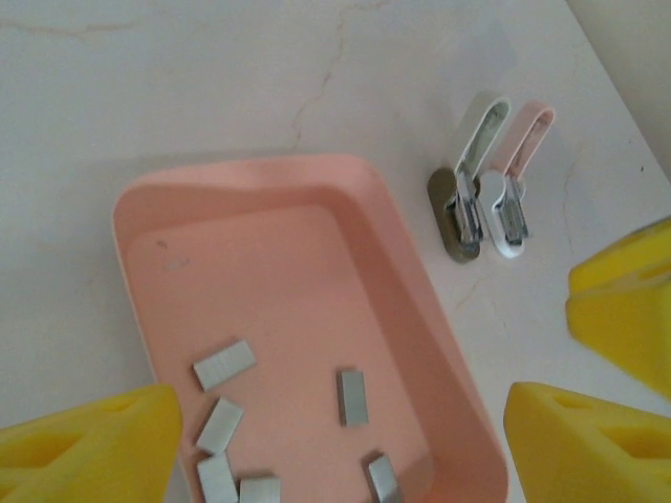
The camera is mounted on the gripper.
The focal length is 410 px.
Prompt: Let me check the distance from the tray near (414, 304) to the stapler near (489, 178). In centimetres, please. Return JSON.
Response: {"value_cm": 15.2}

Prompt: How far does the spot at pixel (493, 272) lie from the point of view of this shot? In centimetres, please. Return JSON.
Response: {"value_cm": 30.1}

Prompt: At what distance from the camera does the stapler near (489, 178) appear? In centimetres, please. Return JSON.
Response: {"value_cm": 31.4}

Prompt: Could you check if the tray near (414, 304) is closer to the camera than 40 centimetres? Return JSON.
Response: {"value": true}

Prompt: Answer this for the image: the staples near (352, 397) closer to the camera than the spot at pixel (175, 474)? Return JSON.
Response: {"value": false}

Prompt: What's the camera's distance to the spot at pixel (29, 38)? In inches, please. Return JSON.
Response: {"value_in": 7.7}

